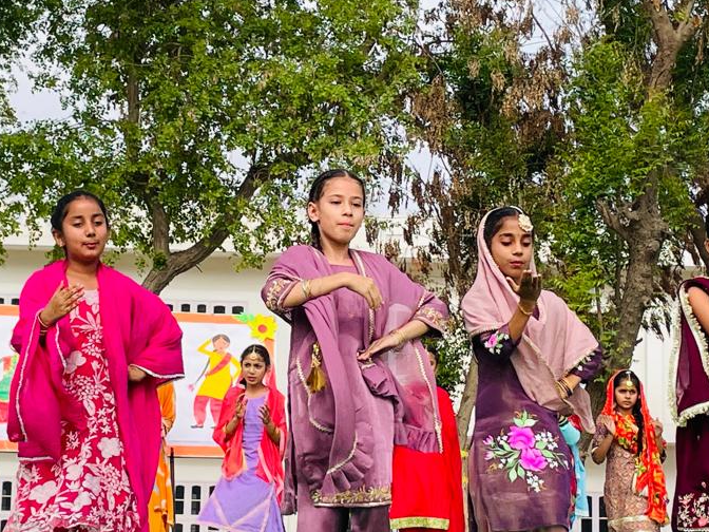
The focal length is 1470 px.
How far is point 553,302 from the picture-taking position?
19.8 feet

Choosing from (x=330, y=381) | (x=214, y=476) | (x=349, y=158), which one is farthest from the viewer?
(x=214, y=476)

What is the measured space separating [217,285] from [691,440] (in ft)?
63.4

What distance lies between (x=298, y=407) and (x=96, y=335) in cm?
105

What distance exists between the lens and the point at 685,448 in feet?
18.9

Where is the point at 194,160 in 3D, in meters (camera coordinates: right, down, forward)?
(-1.73, -1.13, 15.86)

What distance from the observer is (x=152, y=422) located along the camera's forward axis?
6.09m

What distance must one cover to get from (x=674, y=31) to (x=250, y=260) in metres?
5.52

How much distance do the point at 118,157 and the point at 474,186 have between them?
420 centimetres

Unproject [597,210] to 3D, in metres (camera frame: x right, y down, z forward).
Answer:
(2.81, -0.64, 17.01)

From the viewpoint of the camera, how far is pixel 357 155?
1526 cm

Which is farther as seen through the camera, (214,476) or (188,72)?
(214,476)

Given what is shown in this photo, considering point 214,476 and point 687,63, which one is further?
point 214,476

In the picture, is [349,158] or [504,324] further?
[349,158]

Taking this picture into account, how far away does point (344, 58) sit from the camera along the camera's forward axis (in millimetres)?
15871

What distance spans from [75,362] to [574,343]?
2031 mm

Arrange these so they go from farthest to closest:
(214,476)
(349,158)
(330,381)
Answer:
(214,476)
(349,158)
(330,381)

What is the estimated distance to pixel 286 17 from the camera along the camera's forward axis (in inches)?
624

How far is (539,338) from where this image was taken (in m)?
5.86

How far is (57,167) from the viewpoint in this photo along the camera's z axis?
15771 millimetres

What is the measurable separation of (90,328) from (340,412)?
4.24ft

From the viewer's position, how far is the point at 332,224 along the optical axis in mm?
5641

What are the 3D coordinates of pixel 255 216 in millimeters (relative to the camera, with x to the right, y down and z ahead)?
(-1072, -531, 15946)
